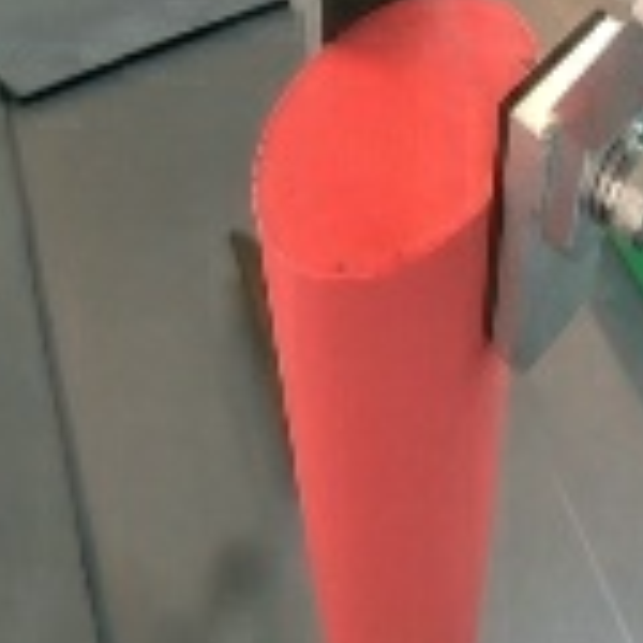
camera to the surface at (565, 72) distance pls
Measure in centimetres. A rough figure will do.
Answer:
Roughly 11 centimetres from the viewpoint.
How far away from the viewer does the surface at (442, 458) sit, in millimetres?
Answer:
The depth is 144 millimetres.
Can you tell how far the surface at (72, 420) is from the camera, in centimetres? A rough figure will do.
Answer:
Roughly 50 centimetres.
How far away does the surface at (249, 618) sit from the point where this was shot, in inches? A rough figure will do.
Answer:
The depth is 17 inches.
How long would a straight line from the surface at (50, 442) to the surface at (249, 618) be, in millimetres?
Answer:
I get 137 millimetres.
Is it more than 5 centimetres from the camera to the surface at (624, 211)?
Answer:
yes
